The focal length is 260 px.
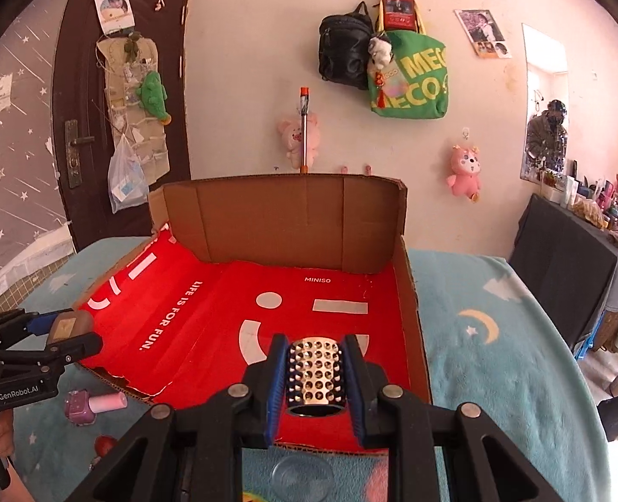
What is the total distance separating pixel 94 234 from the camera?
0.781 meters

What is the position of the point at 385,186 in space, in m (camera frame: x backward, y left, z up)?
(-0.304, -0.092, 0.080)

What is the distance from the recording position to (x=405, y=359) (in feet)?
0.651

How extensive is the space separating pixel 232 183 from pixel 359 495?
1.216 feet

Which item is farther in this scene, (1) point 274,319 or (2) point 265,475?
(1) point 274,319

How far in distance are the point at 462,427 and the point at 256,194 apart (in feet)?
1.114

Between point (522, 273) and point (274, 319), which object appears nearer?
point (274, 319)

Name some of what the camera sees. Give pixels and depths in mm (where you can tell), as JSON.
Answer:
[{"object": "dark side table", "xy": [570, 270]}, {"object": "studded silver metal cylinder", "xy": [314, 375], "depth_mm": 100}, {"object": "clear round lid", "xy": [302, 478]}]

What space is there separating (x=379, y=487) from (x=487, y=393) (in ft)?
0.457

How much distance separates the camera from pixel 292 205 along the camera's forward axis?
13.50 inches

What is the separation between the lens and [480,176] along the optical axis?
1.020 metres

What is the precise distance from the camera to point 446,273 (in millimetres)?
378

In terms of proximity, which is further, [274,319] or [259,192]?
[259,192]

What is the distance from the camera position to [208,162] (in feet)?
4.390

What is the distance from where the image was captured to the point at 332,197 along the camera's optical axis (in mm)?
328

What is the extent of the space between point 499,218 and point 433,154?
0.482 meters

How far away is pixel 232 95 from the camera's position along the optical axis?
1131 mm

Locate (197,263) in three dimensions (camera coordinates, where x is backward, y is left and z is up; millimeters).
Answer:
(-404, 184, -18)
